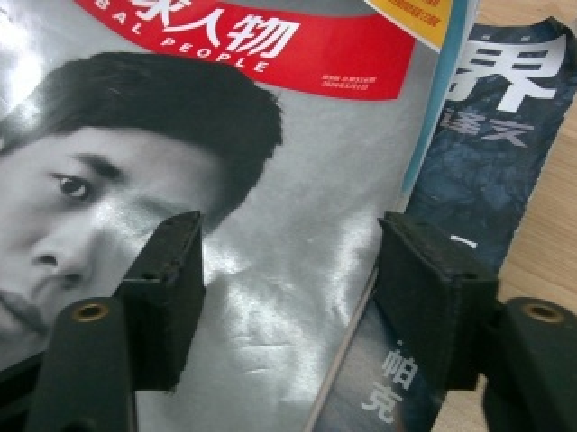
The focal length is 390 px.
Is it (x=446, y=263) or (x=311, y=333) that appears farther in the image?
(x=311, y=333)

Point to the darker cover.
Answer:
(489, 162)

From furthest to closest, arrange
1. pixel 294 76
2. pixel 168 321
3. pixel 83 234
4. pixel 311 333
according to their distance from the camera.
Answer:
pixel 294 76 → pixel 83 234 → pixel 311 333 → pixel 168 321

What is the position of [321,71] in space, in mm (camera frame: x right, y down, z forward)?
(13, -58, 158)

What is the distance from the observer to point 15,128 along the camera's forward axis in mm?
155

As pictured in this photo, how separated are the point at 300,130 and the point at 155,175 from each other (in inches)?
2.19

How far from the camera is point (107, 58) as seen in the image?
17.0 centimetres

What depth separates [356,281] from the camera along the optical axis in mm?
96

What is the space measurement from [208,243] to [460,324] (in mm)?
71

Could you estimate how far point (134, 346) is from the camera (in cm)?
6.6

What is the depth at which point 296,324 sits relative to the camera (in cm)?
10.9

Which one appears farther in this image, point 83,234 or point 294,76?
point 294,76

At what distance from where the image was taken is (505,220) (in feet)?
0.388

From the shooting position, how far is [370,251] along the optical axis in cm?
10.0

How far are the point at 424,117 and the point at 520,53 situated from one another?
5.5cm

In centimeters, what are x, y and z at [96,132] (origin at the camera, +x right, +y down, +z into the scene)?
(-7.7, -3.4, 15.1)

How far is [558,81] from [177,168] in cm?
13.9

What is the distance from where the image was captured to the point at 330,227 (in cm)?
12.5
